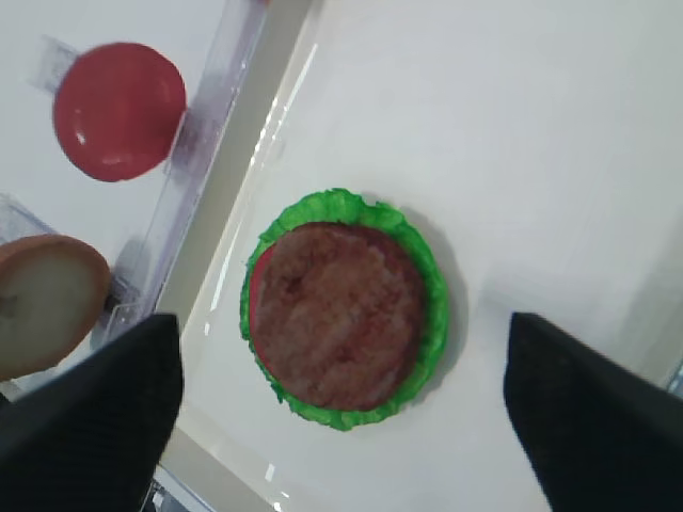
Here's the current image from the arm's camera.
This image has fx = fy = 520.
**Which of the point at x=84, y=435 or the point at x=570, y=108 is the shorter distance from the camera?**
The point at x=84, y=435

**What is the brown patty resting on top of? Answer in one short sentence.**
The brown patty is on top of a green lettuce leaf, with a bit of something red showing between them.

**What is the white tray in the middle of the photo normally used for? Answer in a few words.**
Holding or carrying items

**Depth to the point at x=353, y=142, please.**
About 0.288 meters

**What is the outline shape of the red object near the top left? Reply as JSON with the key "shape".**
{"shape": "round"}

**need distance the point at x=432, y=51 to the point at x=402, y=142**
About 0.047 meters

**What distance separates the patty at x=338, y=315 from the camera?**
About 0.244 meters

